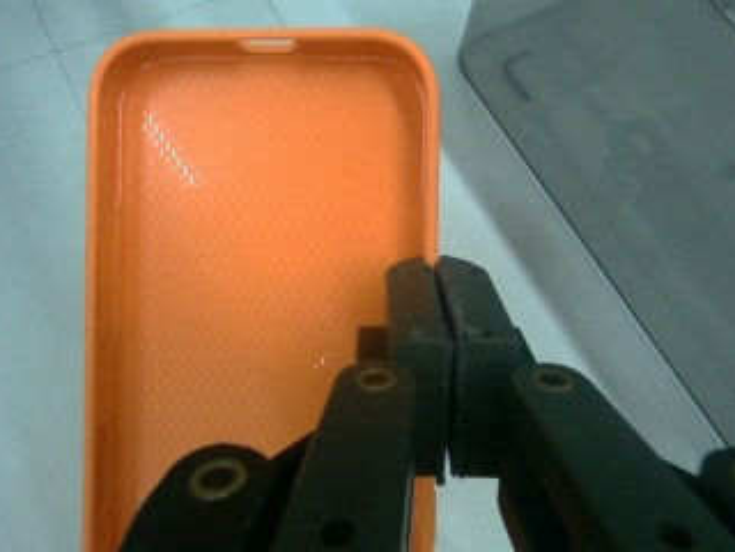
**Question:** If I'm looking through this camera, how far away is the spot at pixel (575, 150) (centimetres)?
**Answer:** 21.0 centimeters

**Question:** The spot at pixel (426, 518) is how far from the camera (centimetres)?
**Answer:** 9.3 centimeters

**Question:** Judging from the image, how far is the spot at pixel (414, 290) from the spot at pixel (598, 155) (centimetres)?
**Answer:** 16.3 centimeters

